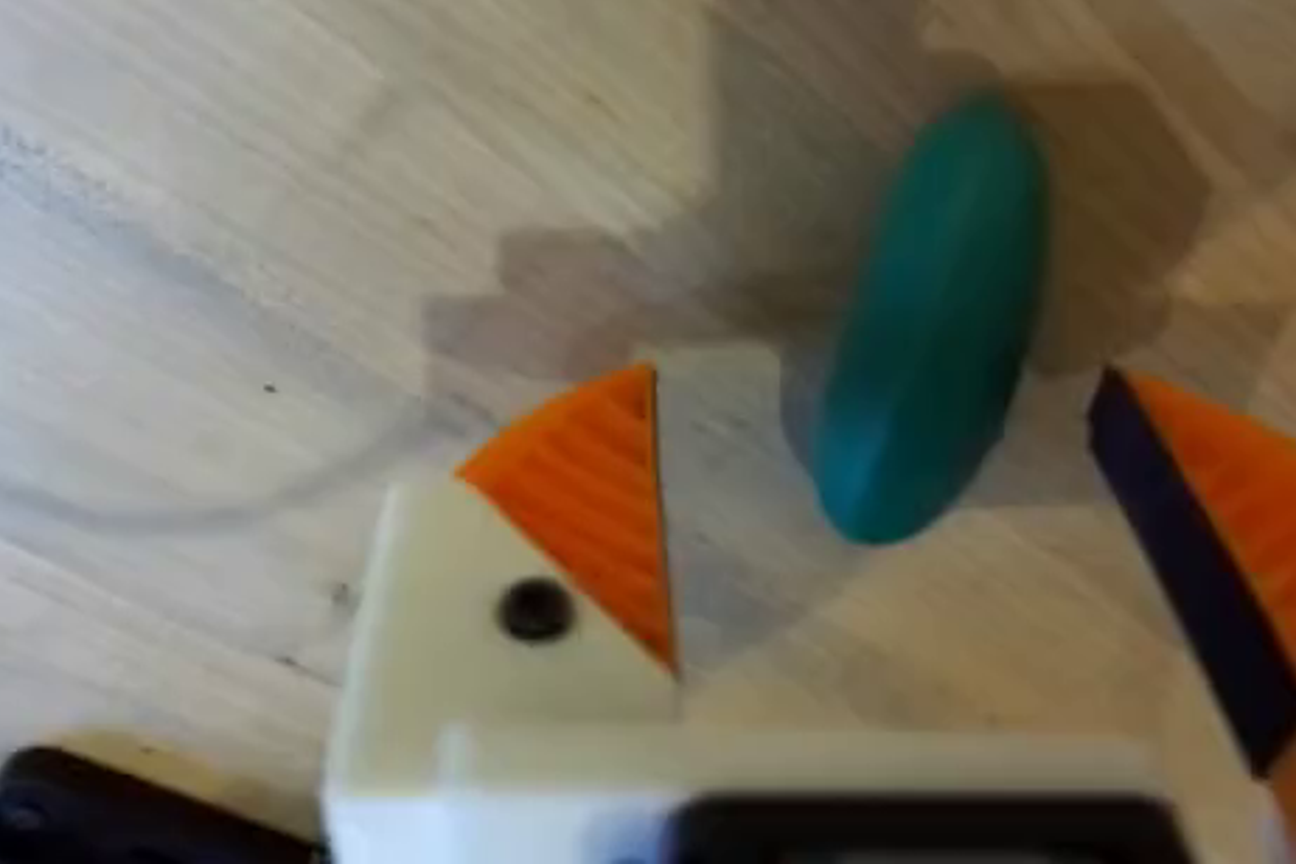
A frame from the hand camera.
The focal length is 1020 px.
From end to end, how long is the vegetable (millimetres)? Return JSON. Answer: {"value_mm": 85}
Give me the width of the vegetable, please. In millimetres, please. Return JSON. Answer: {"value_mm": 31}
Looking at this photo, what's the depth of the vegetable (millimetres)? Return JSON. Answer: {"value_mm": 169}
